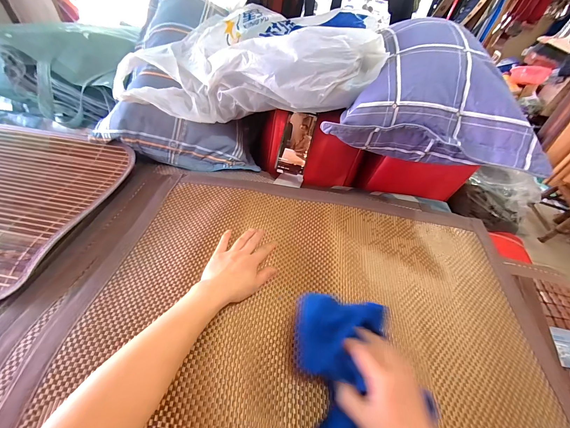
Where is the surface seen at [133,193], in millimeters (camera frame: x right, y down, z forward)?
(-348, -48, 577)

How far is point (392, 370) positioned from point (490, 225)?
0.889 m

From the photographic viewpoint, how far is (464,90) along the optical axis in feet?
1.516

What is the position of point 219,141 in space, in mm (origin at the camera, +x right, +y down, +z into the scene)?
(-168, -187, 645)

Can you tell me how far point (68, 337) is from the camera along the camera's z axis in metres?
0.336

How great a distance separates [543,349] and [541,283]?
0.634ft

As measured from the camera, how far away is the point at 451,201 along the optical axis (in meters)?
0.927

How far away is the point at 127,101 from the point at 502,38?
4.111 ft

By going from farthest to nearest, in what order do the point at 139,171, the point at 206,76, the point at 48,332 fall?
the point at 139,171, the point at 206,76, the point at 48,332

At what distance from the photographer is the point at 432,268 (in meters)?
0.496

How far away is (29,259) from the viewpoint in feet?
1.301

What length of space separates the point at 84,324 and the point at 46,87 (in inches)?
25.11

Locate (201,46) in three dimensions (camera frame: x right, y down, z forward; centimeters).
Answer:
(-18.6, -37.2, 55.6)

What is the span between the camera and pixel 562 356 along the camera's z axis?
45.3 cm

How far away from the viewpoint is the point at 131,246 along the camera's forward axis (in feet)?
1.503

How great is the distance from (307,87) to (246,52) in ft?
0.444

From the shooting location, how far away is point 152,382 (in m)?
0.273

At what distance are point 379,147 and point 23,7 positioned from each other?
1.361m

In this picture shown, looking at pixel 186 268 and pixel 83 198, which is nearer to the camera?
pixel 186 268

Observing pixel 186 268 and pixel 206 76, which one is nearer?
pixel 186 268

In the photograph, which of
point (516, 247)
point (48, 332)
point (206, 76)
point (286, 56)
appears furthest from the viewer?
point (516, 247)

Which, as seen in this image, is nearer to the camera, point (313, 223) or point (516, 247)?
point (313, 223)

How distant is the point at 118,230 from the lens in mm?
494
